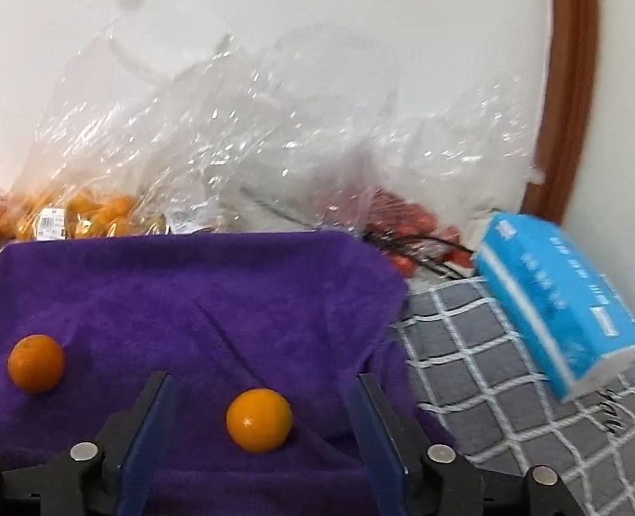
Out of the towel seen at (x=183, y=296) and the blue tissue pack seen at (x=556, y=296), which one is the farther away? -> the towel
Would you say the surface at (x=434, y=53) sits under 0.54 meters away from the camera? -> yes
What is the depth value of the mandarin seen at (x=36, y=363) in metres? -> approximately 0.174 meters
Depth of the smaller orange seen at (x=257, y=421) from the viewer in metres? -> approximately 0.170 meters
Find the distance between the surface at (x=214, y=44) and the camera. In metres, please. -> approximately 0.353 meters
